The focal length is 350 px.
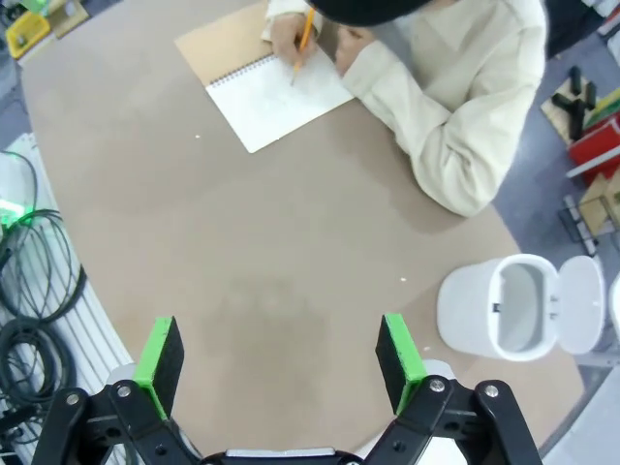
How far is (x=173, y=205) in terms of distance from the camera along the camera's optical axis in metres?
0.473

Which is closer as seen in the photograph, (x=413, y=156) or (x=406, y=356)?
(x=406, y=356)

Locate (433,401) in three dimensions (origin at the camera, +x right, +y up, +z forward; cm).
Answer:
(3.4, -4.5, 8.6)

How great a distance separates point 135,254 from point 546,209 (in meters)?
1.903

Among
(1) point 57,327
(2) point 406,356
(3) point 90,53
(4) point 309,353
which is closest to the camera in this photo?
(2) point 406,356

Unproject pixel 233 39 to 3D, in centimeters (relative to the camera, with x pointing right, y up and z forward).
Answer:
(-13.5, 35.0, 53.2)

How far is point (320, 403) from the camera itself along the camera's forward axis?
0.449 meters

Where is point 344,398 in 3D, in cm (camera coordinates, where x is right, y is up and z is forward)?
(4.6, -22.0, 45.4)

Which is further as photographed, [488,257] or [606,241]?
[606,241]

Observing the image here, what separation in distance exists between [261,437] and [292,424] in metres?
0.047

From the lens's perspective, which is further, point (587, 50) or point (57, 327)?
point (587, 50)

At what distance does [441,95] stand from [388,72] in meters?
0.096

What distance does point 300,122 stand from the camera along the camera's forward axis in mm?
517

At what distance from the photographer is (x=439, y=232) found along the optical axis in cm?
51.6

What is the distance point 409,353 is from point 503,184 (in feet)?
5.794

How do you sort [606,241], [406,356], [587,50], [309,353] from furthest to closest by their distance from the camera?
[587,50] > [606,241] > [309,353] > [406,356]

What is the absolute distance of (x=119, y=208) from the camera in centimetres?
46.2

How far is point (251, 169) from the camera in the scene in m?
0.496

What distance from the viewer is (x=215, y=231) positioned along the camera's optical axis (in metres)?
0.474

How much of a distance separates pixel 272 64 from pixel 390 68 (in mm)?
193

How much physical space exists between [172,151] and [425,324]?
454 millimetres

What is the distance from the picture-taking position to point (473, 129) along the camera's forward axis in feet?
1.408

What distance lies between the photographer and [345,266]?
0.488 metres
